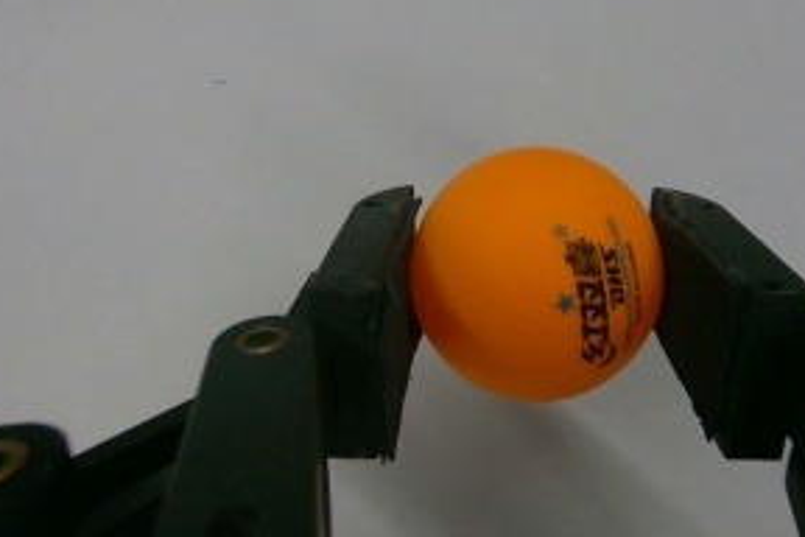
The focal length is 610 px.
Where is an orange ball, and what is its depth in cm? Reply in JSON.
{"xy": [538, 264], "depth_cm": 7.3}
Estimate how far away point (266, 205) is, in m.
0.157
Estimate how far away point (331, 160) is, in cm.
16.4
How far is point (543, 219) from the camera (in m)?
0.075
